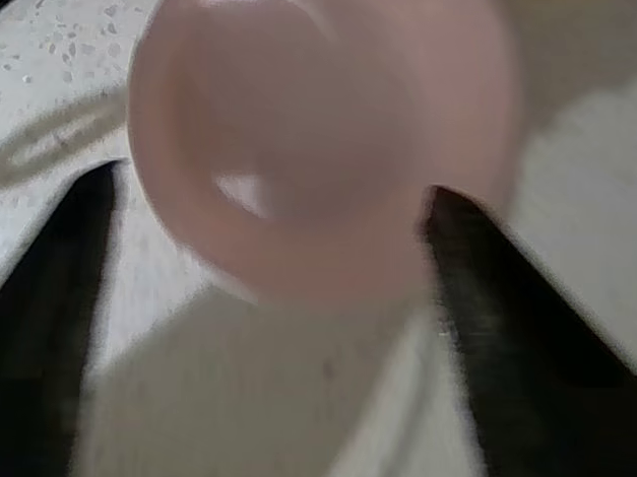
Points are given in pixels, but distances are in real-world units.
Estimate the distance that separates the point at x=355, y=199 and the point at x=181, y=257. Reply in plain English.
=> I'd say 2.9 in.
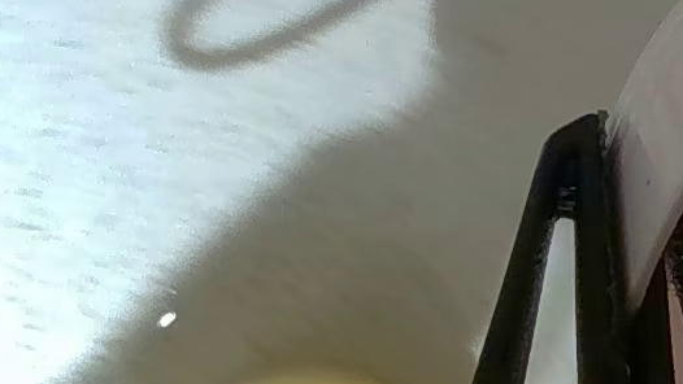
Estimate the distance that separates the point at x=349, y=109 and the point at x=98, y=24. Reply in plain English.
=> I'd say 3.6 in.
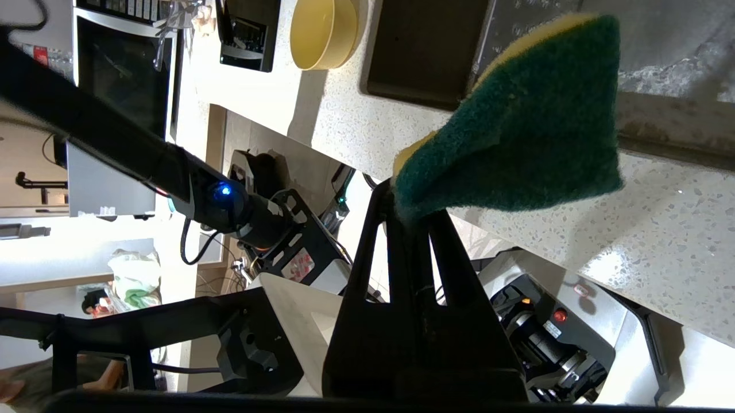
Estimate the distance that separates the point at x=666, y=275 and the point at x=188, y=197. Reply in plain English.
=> I'd say 21.6 in.
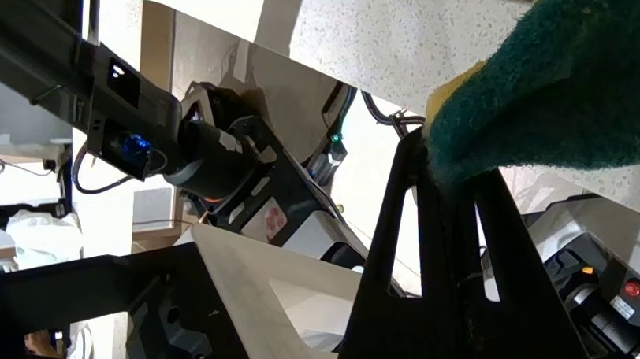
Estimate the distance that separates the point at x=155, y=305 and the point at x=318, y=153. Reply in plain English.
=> I'd say 70.4 in.
